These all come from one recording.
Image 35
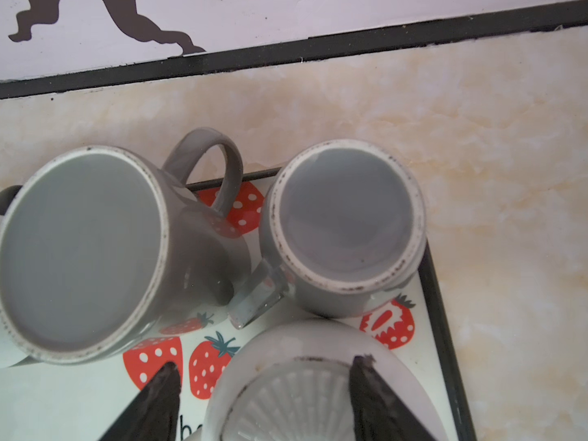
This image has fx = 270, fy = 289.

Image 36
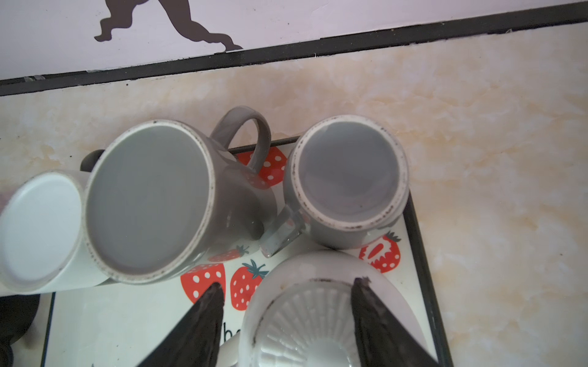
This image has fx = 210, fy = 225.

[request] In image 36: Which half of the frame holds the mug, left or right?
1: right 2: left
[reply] 2
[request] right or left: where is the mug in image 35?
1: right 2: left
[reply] 2
